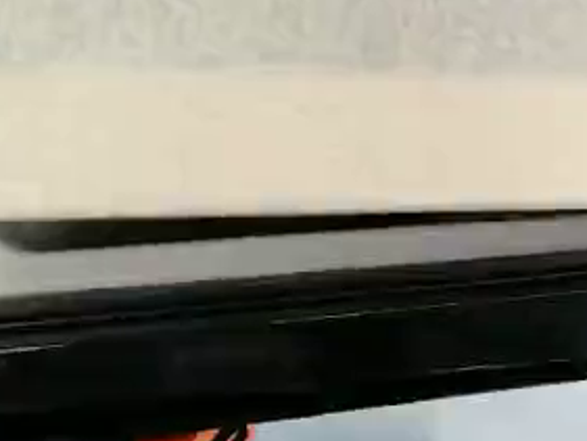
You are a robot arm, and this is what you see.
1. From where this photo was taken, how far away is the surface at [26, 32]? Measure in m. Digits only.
0.118
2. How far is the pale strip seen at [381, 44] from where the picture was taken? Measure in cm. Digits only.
10.7
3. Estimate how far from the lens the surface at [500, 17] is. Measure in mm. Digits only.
103
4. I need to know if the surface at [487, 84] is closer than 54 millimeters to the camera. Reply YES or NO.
NO
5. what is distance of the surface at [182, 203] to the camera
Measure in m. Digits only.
0.115
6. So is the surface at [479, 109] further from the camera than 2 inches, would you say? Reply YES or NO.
YES
